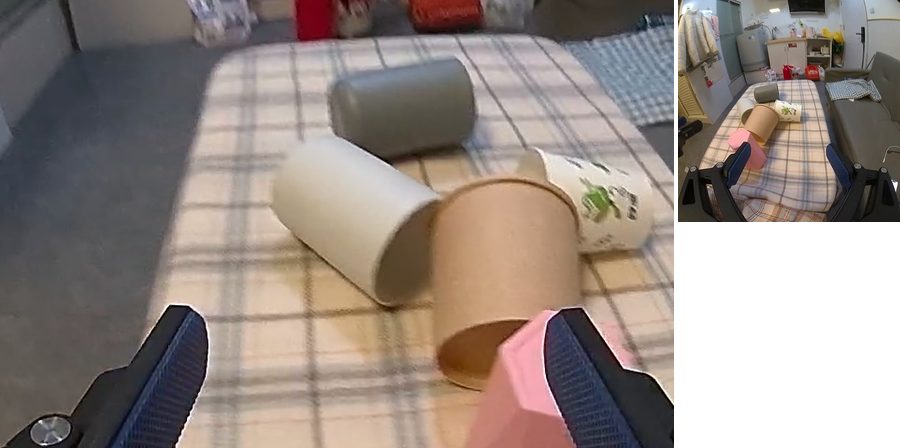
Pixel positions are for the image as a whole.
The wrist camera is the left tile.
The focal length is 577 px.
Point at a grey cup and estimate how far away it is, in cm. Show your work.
Pixel: (405, 105)
Endpoints: (332, 123), (474, 98)
Size in the image = √((474 − 332)² + (123 − 98)²) = 144 px
Actual size ≈ 11.0 cm
Depth = focal length × actual size / size in the image = 577 × 11.0 / 144 = 44.1 cm
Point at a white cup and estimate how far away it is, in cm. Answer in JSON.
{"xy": [354, 220], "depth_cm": 31.5}
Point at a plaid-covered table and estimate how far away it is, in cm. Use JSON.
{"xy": [303, 444], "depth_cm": 26.3}
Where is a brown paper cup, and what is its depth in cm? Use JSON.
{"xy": [504, 266], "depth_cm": 26.4}
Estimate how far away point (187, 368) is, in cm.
9.9
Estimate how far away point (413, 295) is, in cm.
34.2
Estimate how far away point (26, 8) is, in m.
1.59
